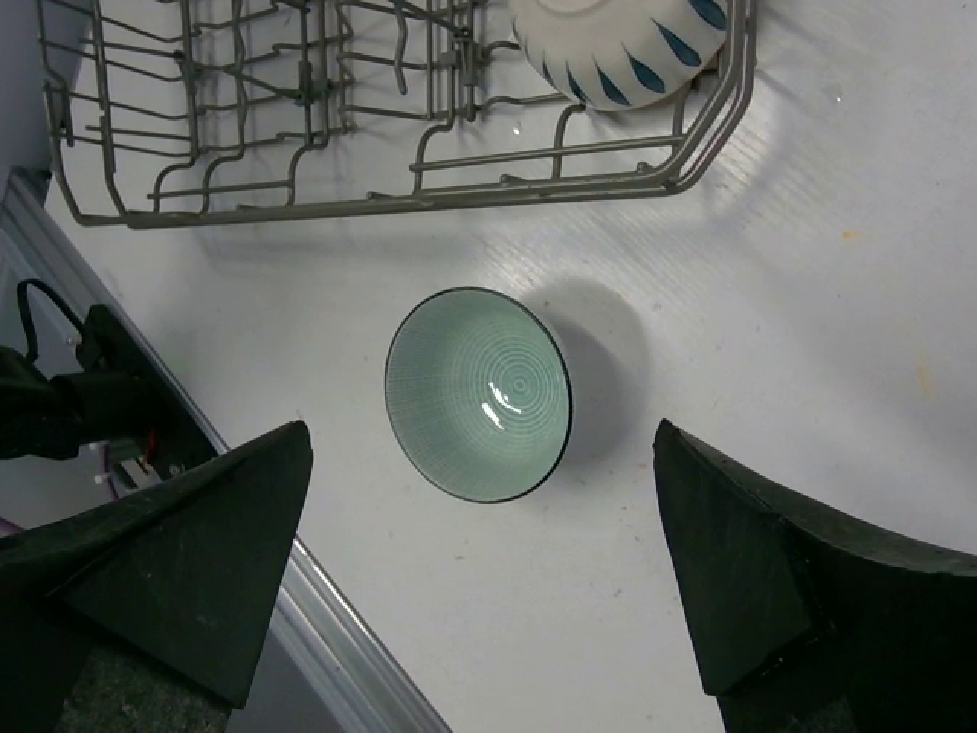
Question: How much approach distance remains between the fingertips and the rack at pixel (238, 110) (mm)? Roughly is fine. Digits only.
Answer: 346

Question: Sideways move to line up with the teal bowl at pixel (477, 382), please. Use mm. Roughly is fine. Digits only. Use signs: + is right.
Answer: -10

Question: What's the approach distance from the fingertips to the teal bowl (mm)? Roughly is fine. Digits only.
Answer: 137

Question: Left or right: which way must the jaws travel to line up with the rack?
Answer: left

